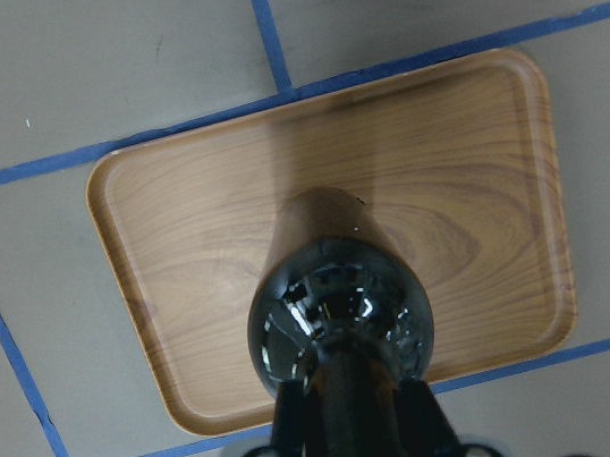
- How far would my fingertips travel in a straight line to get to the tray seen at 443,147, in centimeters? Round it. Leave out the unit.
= 24
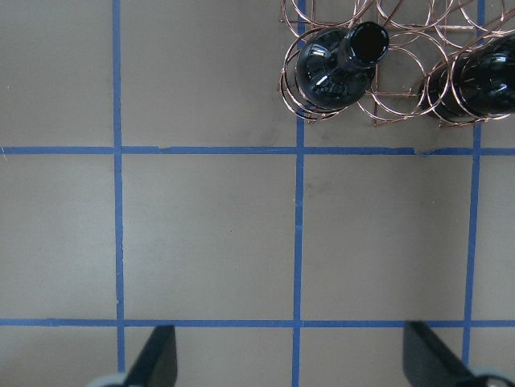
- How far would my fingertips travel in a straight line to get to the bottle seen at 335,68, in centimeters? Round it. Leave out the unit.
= 22
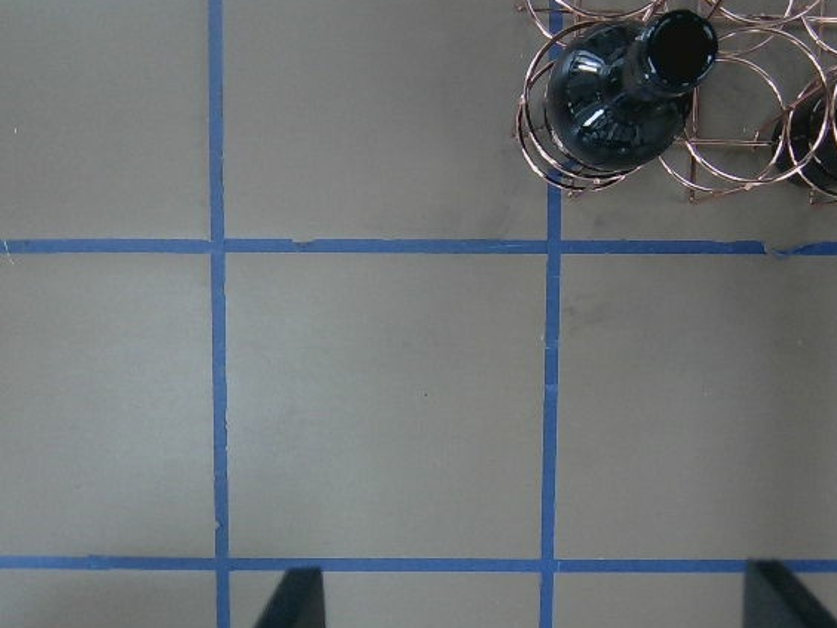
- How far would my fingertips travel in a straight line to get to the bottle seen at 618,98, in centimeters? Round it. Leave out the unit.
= 22
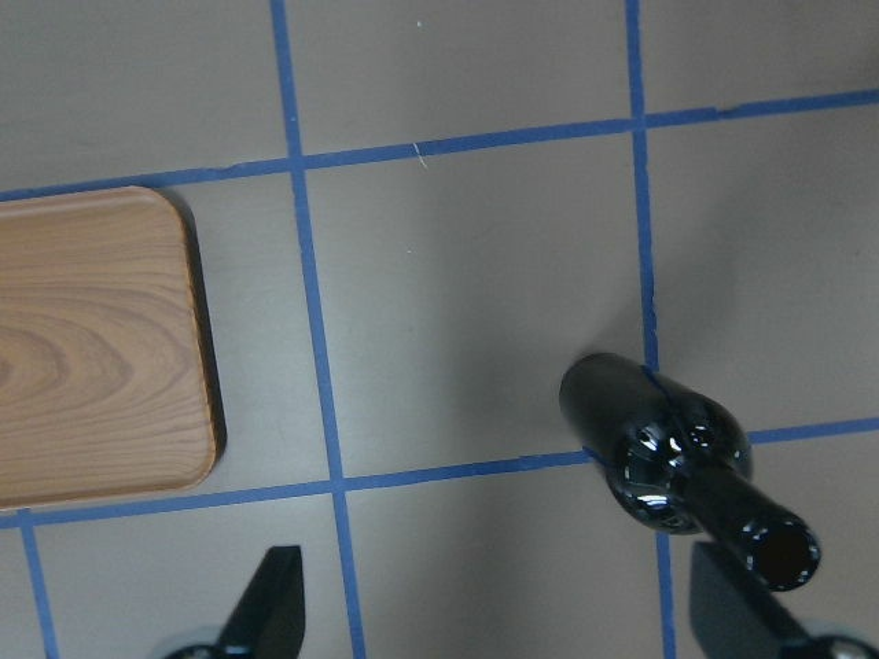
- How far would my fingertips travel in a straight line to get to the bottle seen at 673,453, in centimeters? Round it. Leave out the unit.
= 17
